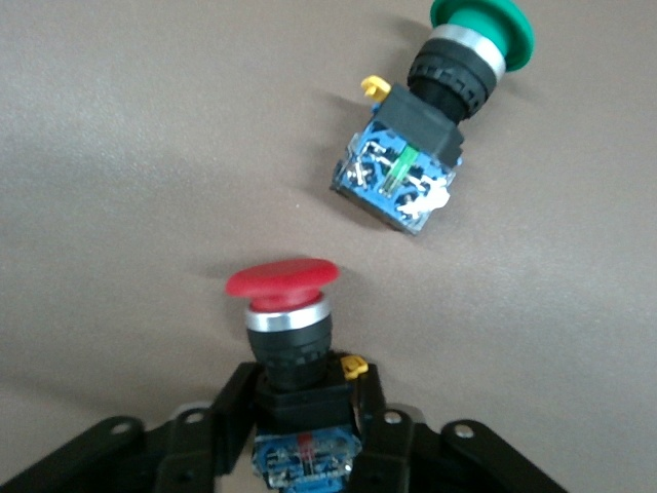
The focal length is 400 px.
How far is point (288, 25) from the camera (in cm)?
15.1
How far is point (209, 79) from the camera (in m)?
0.149
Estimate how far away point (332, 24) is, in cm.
15.2
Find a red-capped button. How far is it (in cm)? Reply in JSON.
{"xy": [285, 285], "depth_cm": 12.7}
